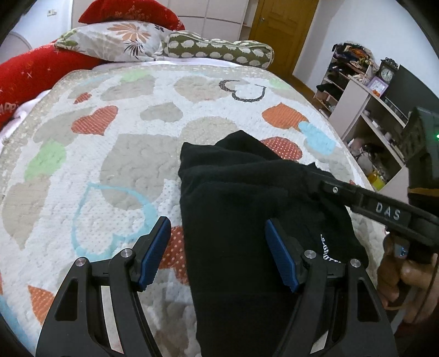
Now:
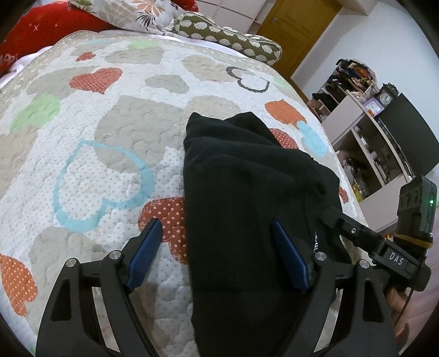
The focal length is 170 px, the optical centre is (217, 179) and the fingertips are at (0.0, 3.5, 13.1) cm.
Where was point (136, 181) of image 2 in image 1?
[140, 216]
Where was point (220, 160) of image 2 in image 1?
[205, 188]
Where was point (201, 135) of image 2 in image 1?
[190, 166]
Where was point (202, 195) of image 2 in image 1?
[194, 226]
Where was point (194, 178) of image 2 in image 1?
[187, 208]
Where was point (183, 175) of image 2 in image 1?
[180, 205]
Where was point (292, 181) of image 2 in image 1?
[286, 193]
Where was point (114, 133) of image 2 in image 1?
[116, 174]
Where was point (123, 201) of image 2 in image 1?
[131, 235]
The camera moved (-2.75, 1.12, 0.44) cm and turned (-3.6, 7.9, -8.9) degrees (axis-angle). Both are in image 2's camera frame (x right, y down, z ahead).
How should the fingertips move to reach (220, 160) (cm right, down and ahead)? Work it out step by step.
Match in image 1: (205, 188)
Lens distortion: small
Without the rotation = (205, 188) rotated by (3.6, -7.9, 8.9) degrees = (181, 174)
Parallax in x = 181 - 220 = -39 px
Pixels from centre = 181 - 217 = -36 px
Depth = (focal length · move right - pixels from centre · move ahead) / parallax = (170 · (-2.75) - (-36) · 0.44) / (-39) = (-467.5 - (-15.84)) / (-39) = -451.66 / (-39) = 11.6 cm
Right of the camera = (x - centre x) · depth / focal length = (220 - 217) · 11.6 / 170 = 0.2 cm
Down from the camera = (y - centre y) · depth / focal length = (160 - 179) · 11.6 / 170 = -1.3 cm
Offset = (right, down, depth) - fingertips = (0.2, -1.3, 11.6) - (0.0, 3.5, 13.1) = (0.2, -4.8, -1.5) cm
Between the fingers? no
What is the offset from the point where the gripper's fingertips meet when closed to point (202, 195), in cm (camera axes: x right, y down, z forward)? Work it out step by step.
Match in image 1: (194, 226)
Lens distortion: small
Without the rotation = (194, 226) rotated by (3.6, -7.9, 8.9) degrees = (164, 210)
Parallax in x = 164 - 202 = -38 px
Pixels from centre = 164 - 217 = -53 px
Depth = (focal length · move right - pixels from centre · move ahead) / parallax = (170 · (-2.75) - (-53) · 0.44) / (-38) = (-467.5 - (-23.32)) / (-38) = -444.18 / (-38) = 11.7 cm
Right of the camera = (x - centre x) · depth / focal length = (202 - 217) · 11.7 / 170 = -1.0 cm
Down from the camera = (y - centre y) · depth / focal length = (195 - 179) · 11.7 / 170 = 1.1 cm
Offset = (right, down, depth) - fingertips = (-1.0, 1.1, 11.7) - (0.0, 3.5, 13.1) = (-1.0, -2.4, -1.4) cm
Between the fingers? no
